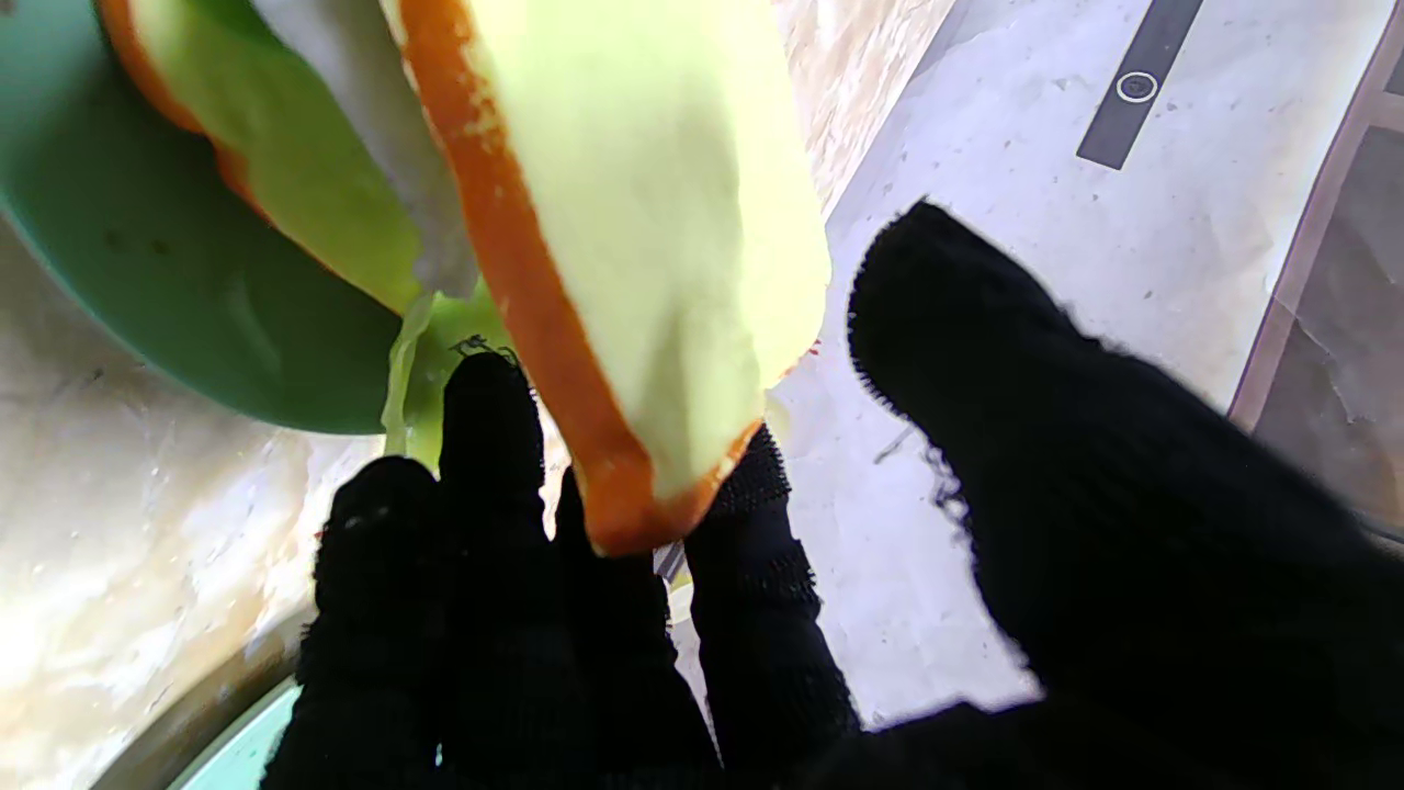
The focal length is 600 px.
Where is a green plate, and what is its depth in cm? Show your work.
Position in the image: (206, 292)
Endpoints: (90, 313), (222, 185)
Size in the image = √((222 - 90)² + (313 - 185)²) = 184 px
Actual size ≈ 3.0 cm
Depth = focal length × actual size / size in the image = 600 × 3.0 / 184 = 9.8 cm
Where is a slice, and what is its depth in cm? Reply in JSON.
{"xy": [611, 102], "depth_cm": 7.4}
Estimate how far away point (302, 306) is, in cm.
12.5
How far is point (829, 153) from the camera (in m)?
0.42
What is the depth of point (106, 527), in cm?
12.6
